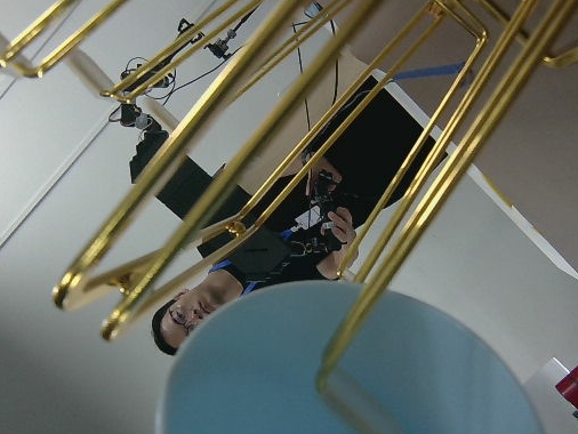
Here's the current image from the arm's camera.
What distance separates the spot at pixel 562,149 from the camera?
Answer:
14.2in.
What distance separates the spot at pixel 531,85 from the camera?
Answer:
12.5in.
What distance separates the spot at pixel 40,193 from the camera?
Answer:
97.3in.
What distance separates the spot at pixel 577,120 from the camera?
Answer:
12.1in.
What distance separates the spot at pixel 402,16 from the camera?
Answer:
15.5in.
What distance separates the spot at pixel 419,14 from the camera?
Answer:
13.5in.
